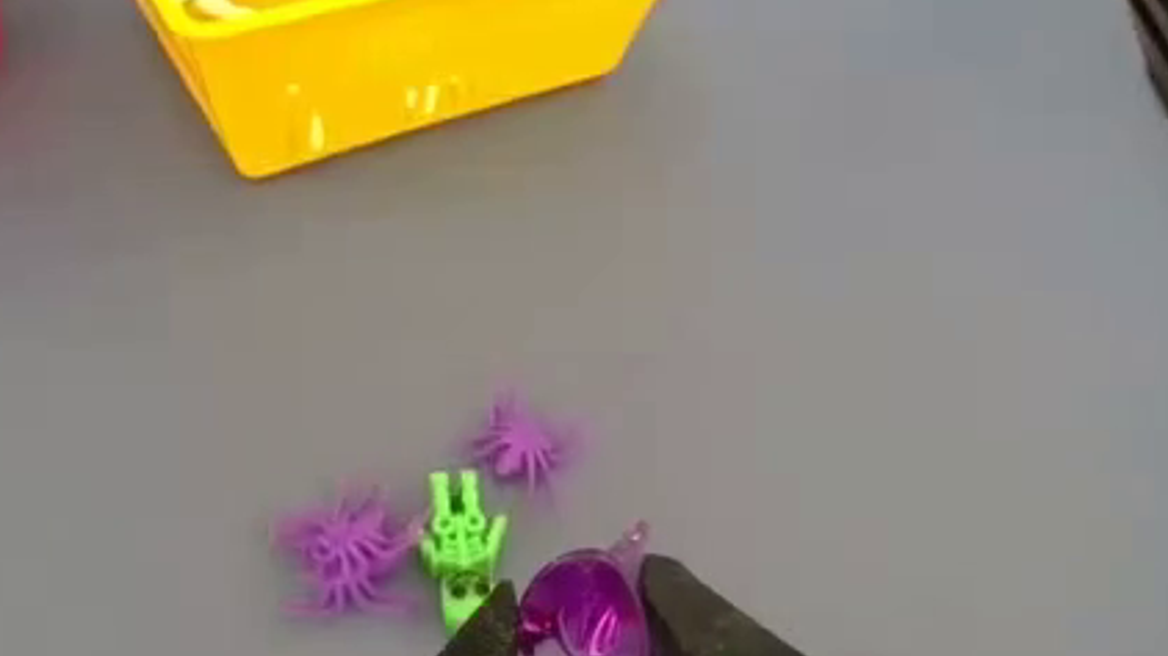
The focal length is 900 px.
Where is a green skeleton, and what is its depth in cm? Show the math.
Pixel: (460, 541)
Endpoints: (421, 545), (498, 555)
Size in pixels = √((498 - 421)² + (555 - 545)²) = 78 px
True size ≈ 1.6 cm
Depth = focal length × true size / size in pixels = 900 × 1.6 / 78 = 18.5 cm
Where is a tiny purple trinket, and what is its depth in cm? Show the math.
Pixel: (344, 541)
Endpoints: (293, 557), (411, 548)
Size in pixels = √((411 - 293)² + (557 - 548)²) = 118 px
True size ≈ 2.5 cm
Depth = focal length × true size / size in pixels = 900 × 2.5 / 118 = 19.1 cm
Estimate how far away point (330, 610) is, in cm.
18.6
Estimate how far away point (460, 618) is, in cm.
17.8
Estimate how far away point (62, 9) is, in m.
0.27
